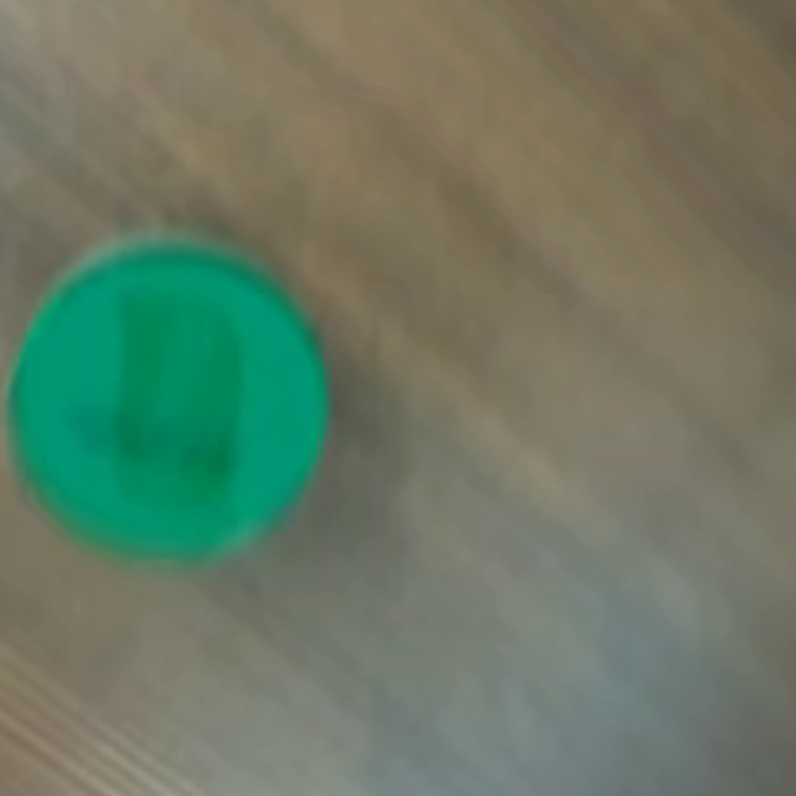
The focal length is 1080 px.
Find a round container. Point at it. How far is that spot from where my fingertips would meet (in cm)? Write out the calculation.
Where the fingertips would meet: pixel (384, 643), depth ~ 9.5 cm
Round container: pixel (166, 391), depth ~ 28.6 cm
Forward = object depth - fingertip depth = 28.6 - 9.5 = 19.1 cm
Right of the fingertips ~ -5.8 cm
Down from the fingertips ~ 0.3 cm
Distance = sqrt(forward**2 + right**2 + down**2) = sqrt(19.1**2 + (-5.8)**2 + 0.3**2) = 20.0 cm
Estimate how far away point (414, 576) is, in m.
0.325
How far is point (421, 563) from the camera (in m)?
0.324
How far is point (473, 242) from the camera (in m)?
0.319
